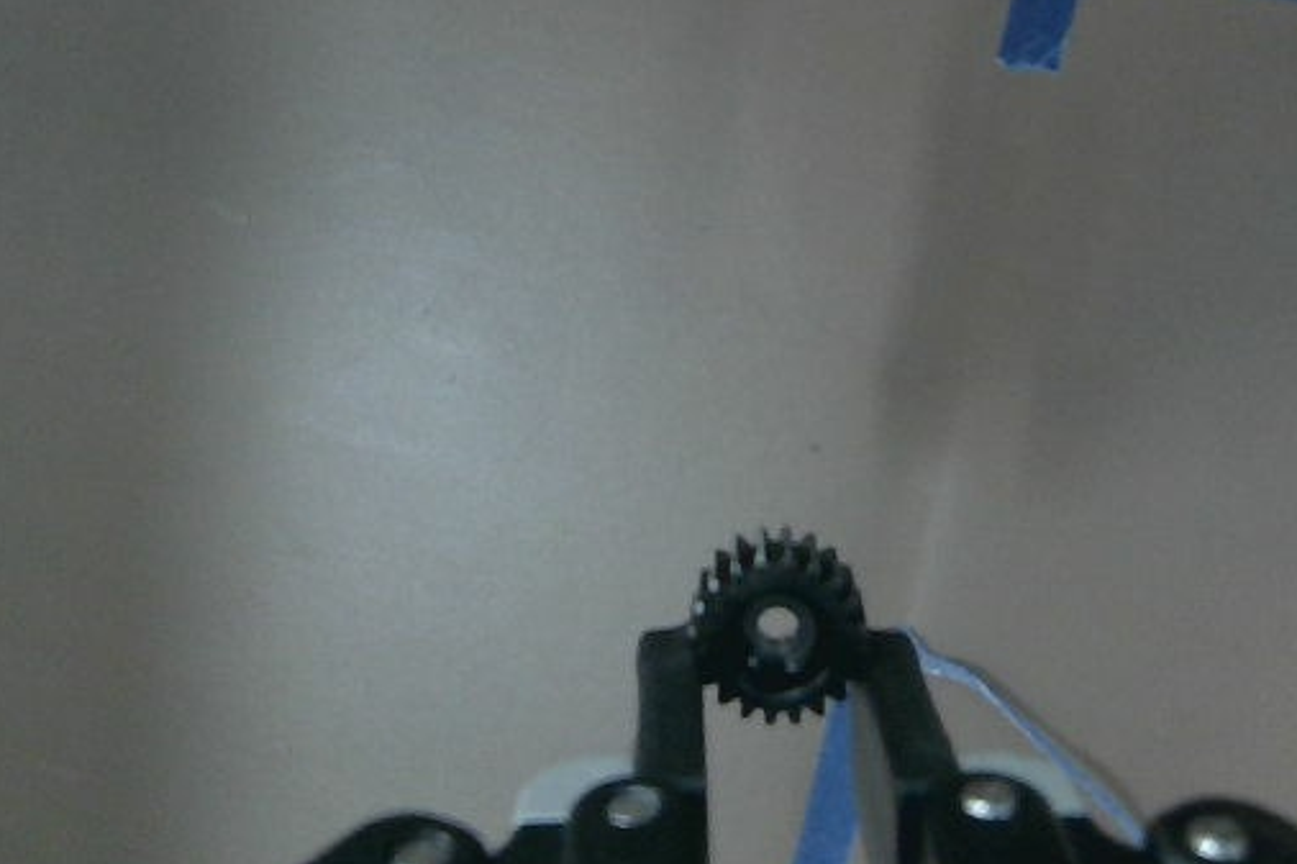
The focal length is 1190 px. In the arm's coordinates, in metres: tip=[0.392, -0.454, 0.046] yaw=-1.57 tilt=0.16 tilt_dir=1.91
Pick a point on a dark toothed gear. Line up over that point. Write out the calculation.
Dark toothed gear: pixel (780, 637)
Spot straight below the gripper: (774, 706)
Error right in the picture: about 0.000 m
Error up in the picture: about 0.005 m
Picture right, in the arm's axes = (cos(yaw), sin(yaw)) = (cos(-1.57), sin(-1.57)) = (0.001, -1.000)
Picture up, in the arm's axes = (-sin(yaw), cos(yaw)) = (1.000, 0.001)
Move = error right * picture right + error up * picture up = 0.000 * (0.001, -1.000) + 0.005 * (1.000, 0.001) = (0.005, 0.000) m
Goal = tip + move = (0.392, -0.454) + (0.005, 0.000) = (0.397, -0.454) m
Length of the move = sqrt(0.005^2 + 0.000^2) = 0.005 m
Lined up already (within 0.02 m)? 0.005 < 0.02, so yes
